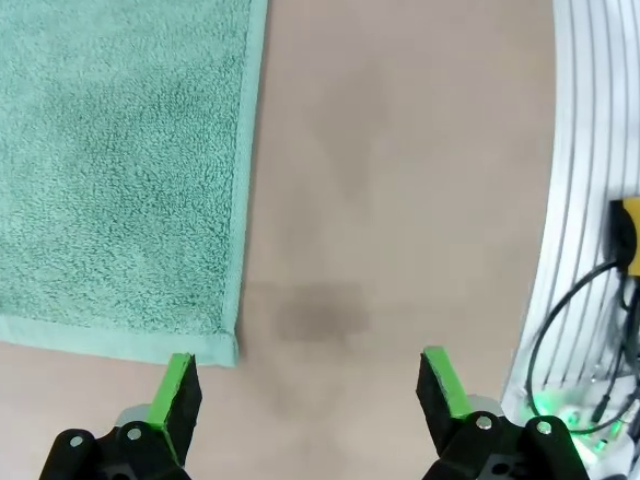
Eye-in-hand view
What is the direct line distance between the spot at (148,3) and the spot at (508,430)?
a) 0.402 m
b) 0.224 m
b
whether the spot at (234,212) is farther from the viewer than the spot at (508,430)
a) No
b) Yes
b
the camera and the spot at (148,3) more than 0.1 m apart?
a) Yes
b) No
a
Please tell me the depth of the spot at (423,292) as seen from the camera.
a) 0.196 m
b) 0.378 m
a
